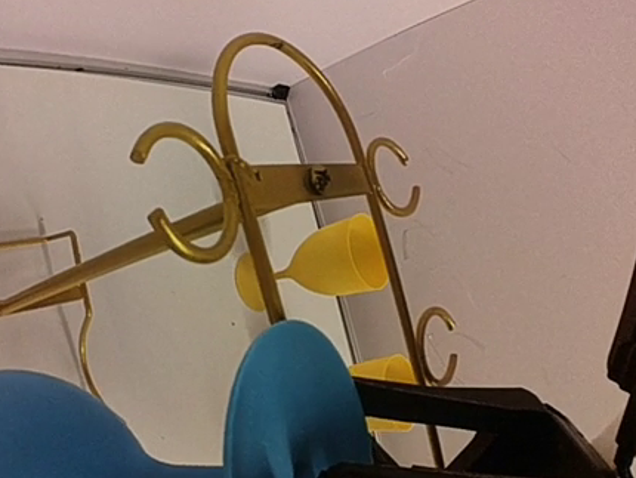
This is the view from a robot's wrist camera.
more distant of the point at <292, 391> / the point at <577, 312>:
The point at <577, 312>.
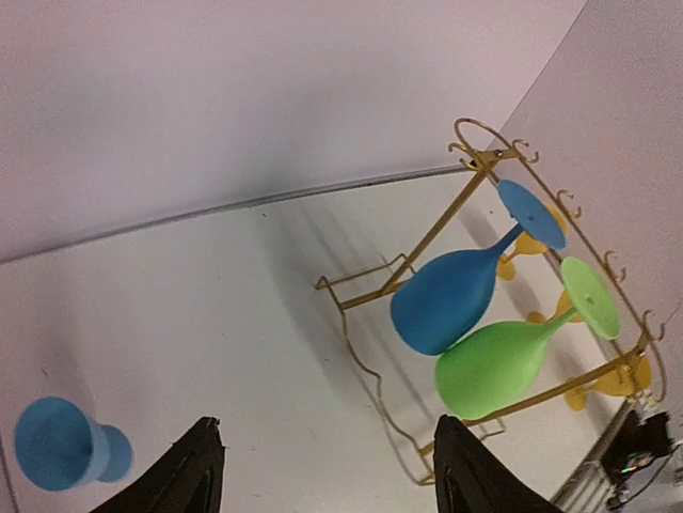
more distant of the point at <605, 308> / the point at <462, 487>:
The point at <605, 308>.
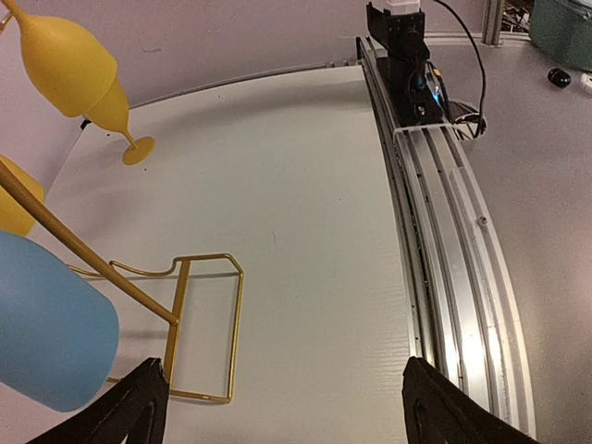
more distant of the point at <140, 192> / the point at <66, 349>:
The point at <140, 192>.
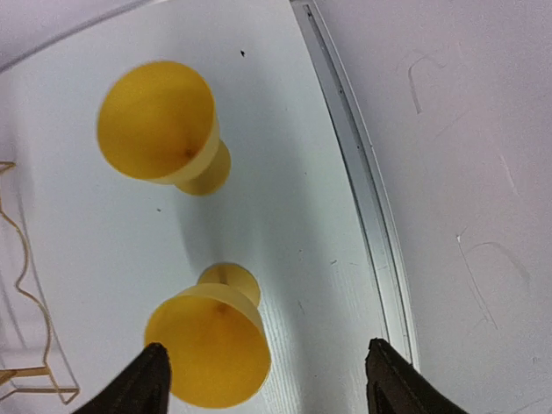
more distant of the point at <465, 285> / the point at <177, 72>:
The point at <465, 285>.
